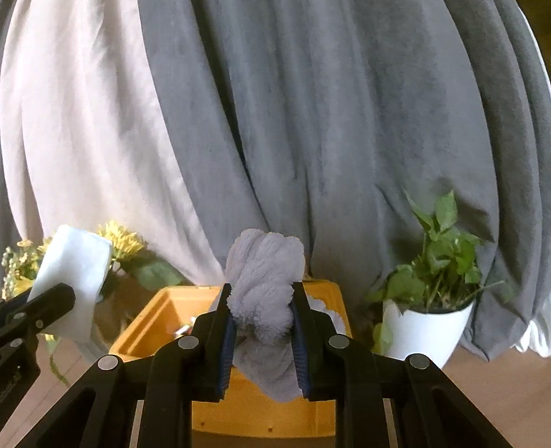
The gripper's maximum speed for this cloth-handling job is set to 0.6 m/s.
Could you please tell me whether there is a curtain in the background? Yes, there is a curtain hanging in the background.
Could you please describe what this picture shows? A black gripper holds a bunched, pale greyish-lilac cloth in front of an orange bin on a wooden surface, with plants on both sides, a white cloth held by another gripper at the left, and curtains behind.
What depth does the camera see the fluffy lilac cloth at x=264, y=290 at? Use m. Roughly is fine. roughly 0.11 m
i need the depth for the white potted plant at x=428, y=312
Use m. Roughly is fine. roughly 0.27 m
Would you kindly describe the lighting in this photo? The scene is evenly lit with soft light, and the objects are easy to make out.
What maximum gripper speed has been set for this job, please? 0.6 m/s
